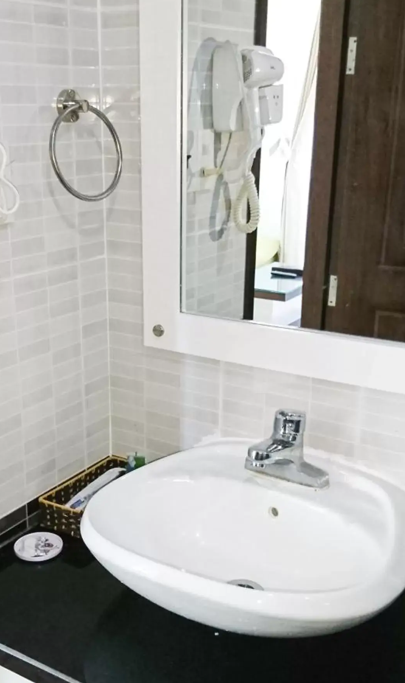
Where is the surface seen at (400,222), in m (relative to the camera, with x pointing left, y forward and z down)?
(-0.33, 1.23, -0.20)

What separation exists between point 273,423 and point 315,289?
25 centimetres

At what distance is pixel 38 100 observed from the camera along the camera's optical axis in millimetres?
1290

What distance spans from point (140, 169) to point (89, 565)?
75cm

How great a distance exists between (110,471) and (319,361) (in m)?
0.53

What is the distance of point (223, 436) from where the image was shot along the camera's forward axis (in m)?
1.47

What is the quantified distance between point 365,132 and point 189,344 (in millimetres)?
509

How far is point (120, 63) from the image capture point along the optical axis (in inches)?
54.8

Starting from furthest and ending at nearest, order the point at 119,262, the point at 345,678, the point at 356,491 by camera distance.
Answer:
the point at 119,262, the point at 356,491, the point at 345,678

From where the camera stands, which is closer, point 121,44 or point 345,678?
point 345,678

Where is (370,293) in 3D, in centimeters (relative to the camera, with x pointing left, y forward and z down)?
(-29, 127, -8)

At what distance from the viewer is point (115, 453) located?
1658 mm

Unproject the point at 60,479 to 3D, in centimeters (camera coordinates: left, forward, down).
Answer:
(29, 152, 28)

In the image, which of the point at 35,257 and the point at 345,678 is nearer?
the point at 345,678

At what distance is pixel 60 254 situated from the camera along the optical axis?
141 centimetres

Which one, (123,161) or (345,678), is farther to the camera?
(123,161)

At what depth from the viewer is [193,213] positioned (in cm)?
141

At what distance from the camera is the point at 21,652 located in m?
1.13

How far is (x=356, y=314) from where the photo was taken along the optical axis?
4.20 ft

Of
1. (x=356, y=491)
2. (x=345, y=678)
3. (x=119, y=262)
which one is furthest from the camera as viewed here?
(x=119, y=262)

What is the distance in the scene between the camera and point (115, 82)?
1405 millimetres

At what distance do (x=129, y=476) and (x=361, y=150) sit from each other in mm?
684

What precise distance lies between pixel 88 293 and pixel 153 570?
26.0 inches
